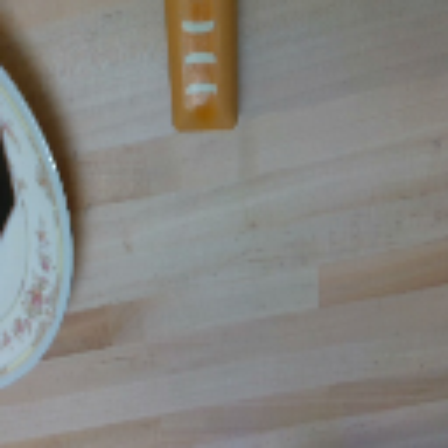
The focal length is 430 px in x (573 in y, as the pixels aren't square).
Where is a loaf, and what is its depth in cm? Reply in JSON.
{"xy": [201, 64], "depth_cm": 29.4}
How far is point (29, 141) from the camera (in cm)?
31.6
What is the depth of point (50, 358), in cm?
42.2
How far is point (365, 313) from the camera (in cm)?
40.3
